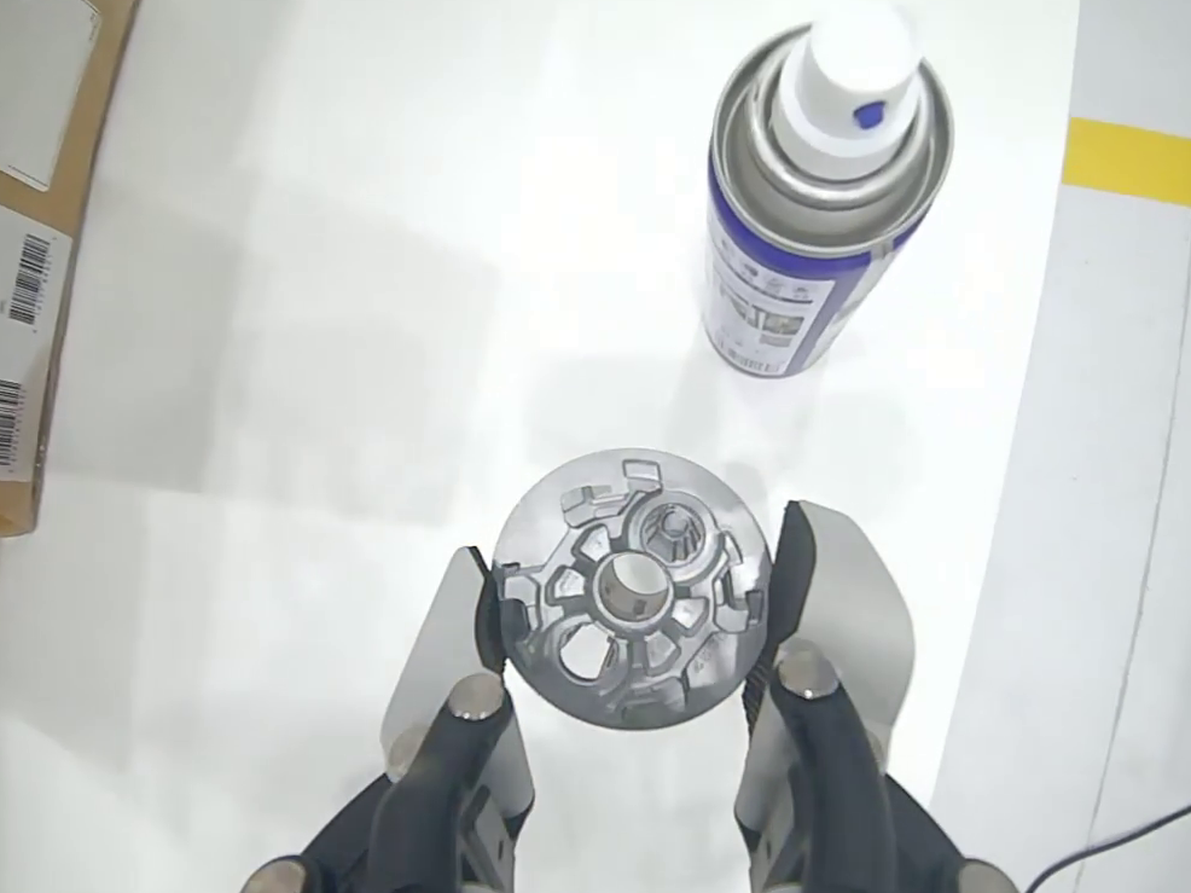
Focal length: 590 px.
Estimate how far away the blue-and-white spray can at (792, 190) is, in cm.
10.1
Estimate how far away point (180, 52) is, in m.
0.210
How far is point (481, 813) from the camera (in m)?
0.082
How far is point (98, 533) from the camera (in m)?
0.227
